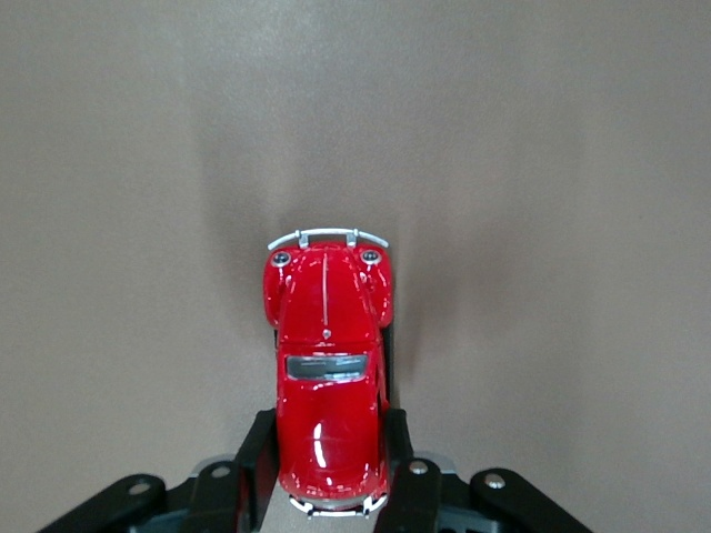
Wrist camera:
Judging by eye, the red beetle toy near <327, 366> is 5 in from the camera.
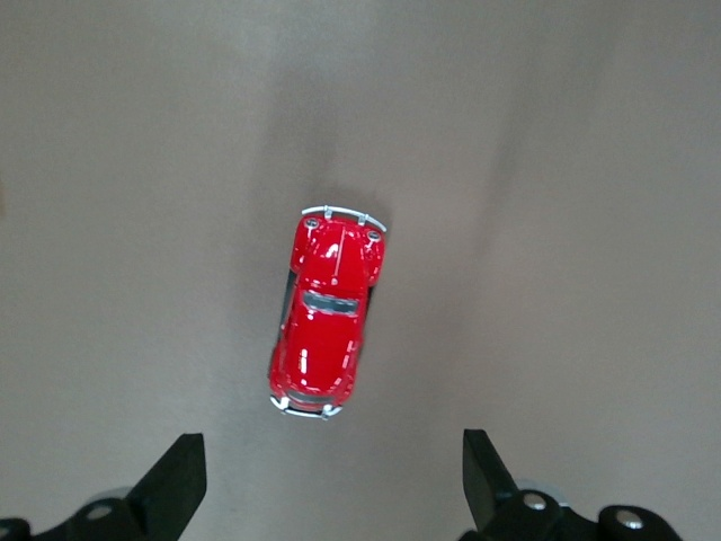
Judging by eye, the spot at pixel <570, 113> is 9 in from the camera.
